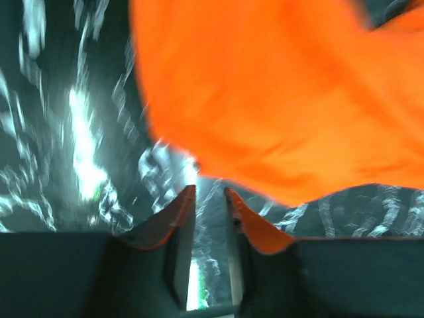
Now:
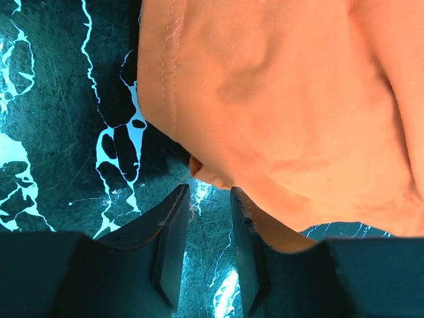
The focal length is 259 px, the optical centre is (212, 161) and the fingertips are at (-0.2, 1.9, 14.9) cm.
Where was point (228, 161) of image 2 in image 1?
[223, 160]
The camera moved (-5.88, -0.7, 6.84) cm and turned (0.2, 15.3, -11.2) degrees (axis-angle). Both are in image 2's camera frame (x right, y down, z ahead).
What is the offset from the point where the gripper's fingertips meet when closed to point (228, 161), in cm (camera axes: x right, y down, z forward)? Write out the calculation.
Match in image 1: (223, 160)
Lens distortion: small
Corrected for the turn = (223, 160) rotated by (-0.2, -15.3, 11.2) degrees = (153, 156)
Parallax in x = 153 - 228 = -75 px
Pixels from centre = 153 - 212 = -59 px
Depth = (focal length * move right - pixels from centre * move ahead) / parallax = (259 * (-5.88) - (-59) * 6.84) / (-75) = (-1522.92 - (-403.56)) / (-75) = -1119.36 / (-75) = 14.9 cm
Right of the camera = (x - centre x) * depth / focal length = (228 - 212) * 14.9 / 259 = 0.9 cm
Down from the camera = (y - centre y) * depth / focal length = (161 - 161) * 14.9 / 259 = 0.0 cm
From the fingertips = (right, down, depth) - fingertips = (0.9, 0.0, 14.9) - (-0.2, 1.9, 14.9) = (1.1, -1.9, 0.0) cm
Would closing now pinch that exact spot? maybe
